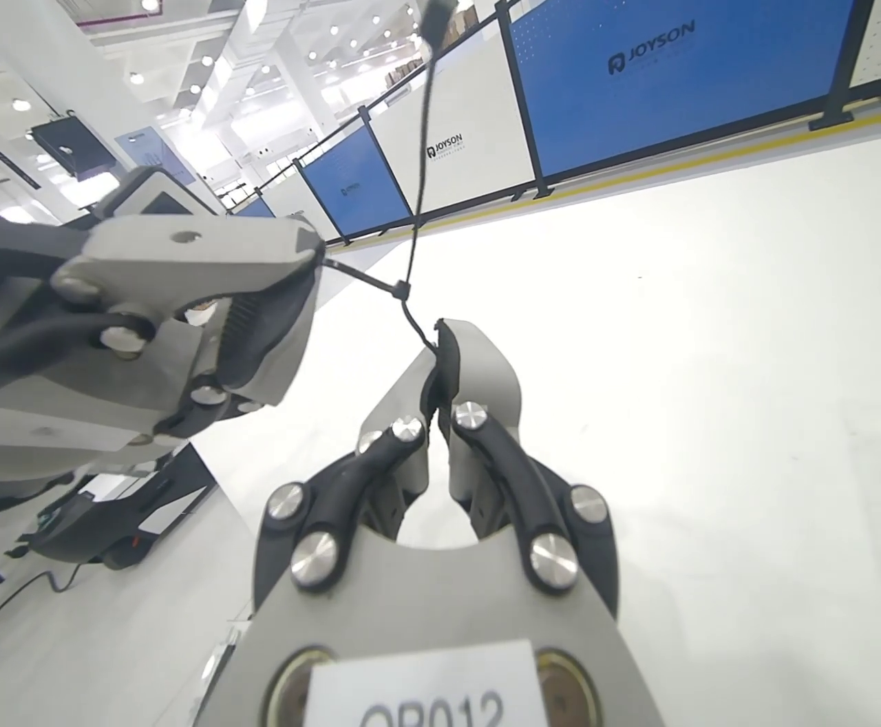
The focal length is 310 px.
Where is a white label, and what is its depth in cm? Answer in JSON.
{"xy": [487, 685], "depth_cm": 4.3}
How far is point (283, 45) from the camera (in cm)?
388.7
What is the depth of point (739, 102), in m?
1.086
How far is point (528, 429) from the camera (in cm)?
23.0
